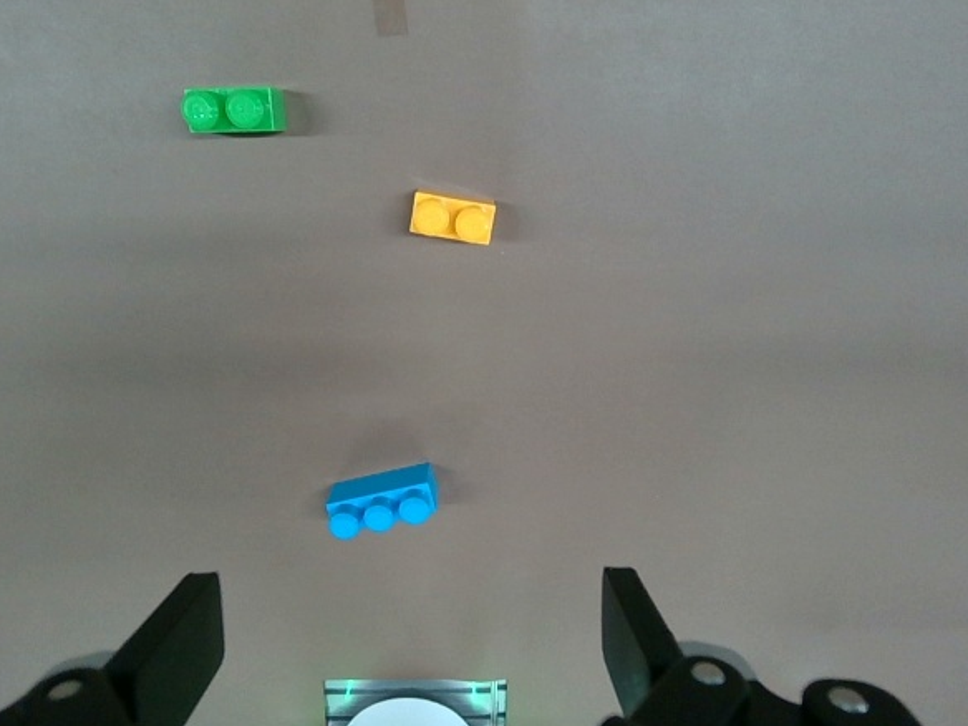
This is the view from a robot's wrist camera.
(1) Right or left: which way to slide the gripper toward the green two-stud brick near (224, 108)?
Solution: Left, judging by the image.
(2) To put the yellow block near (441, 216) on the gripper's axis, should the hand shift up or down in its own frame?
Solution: The gripper should go up.
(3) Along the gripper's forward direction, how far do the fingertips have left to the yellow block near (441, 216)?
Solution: 33.4 centimetres ahead.
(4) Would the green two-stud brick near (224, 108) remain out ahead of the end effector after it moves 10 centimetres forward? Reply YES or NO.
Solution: YES
